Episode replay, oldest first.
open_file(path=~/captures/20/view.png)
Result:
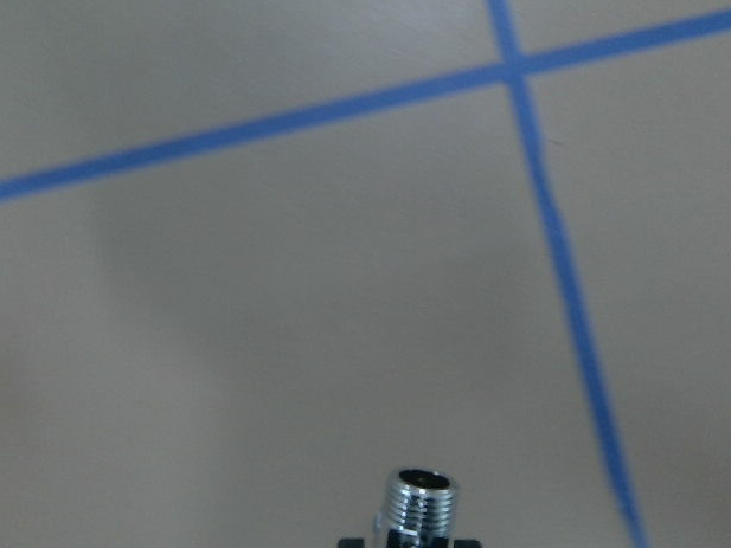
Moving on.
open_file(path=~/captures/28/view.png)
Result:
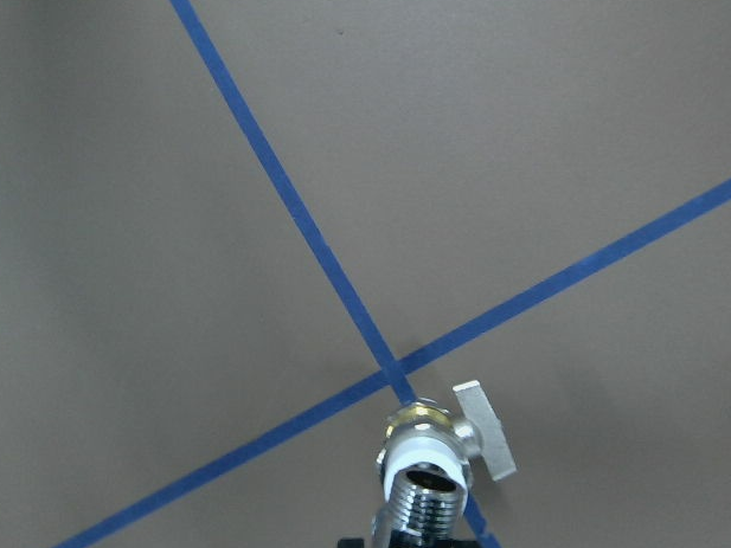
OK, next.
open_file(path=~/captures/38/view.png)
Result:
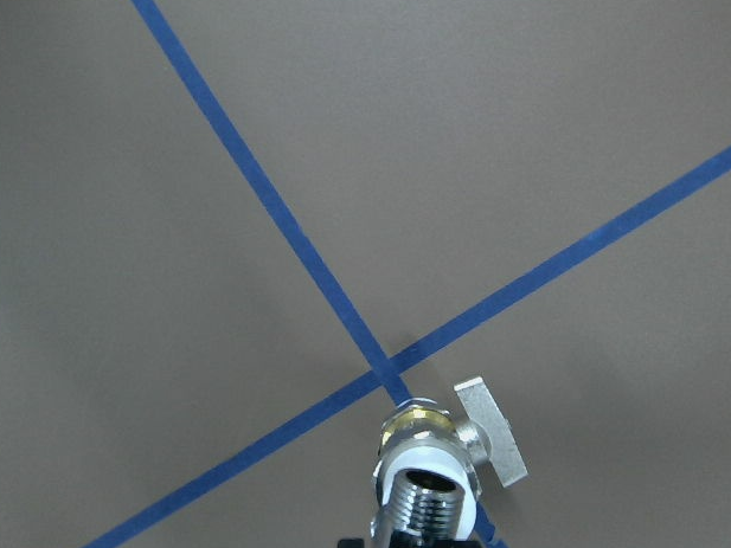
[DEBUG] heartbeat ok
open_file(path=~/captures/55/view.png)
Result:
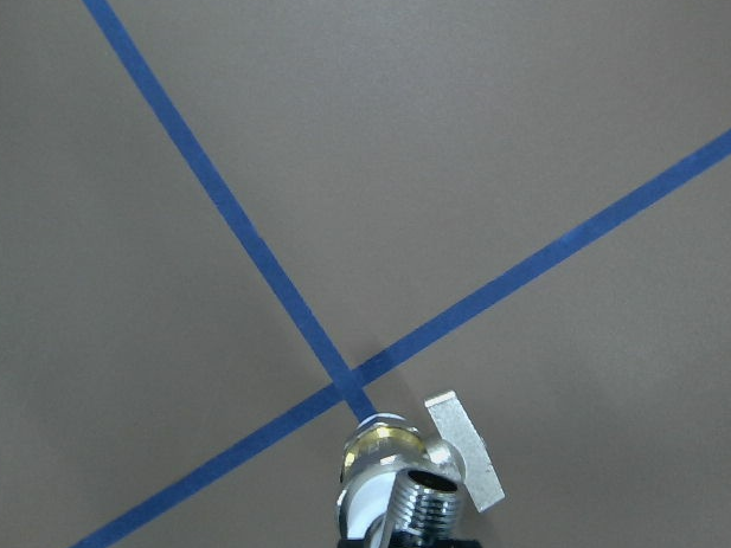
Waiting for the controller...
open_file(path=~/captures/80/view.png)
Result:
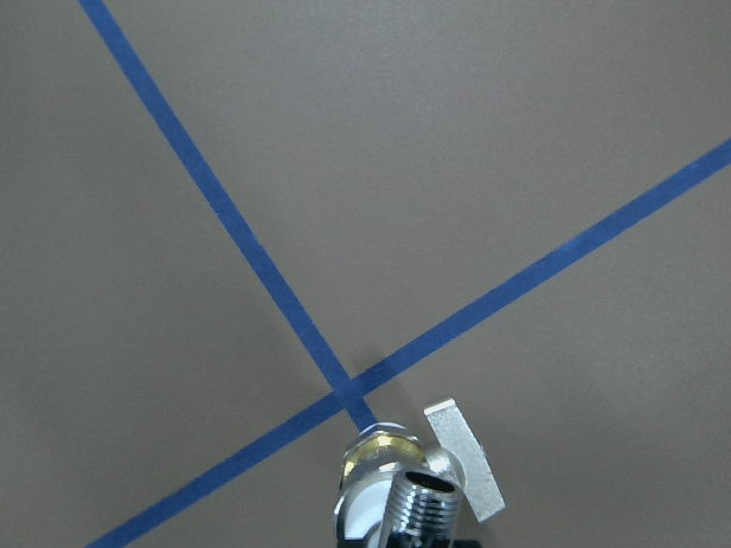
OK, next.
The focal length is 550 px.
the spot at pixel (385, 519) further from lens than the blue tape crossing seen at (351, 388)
No.
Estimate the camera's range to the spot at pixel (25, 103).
26.5 cm.
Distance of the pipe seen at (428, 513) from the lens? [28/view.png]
19.4 cm.
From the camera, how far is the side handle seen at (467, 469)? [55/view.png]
20.7 cm.
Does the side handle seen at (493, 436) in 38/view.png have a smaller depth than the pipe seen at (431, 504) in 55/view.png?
No.
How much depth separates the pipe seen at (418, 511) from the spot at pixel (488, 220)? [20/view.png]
12.4 cm.
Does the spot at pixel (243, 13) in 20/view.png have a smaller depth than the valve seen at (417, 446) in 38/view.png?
No.
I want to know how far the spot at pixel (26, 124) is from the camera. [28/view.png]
33.8 cm.
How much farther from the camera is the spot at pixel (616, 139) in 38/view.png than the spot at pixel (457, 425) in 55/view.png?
6.4 cm.
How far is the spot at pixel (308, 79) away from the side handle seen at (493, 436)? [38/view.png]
19.5 cm.
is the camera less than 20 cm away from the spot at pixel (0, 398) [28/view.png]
No.
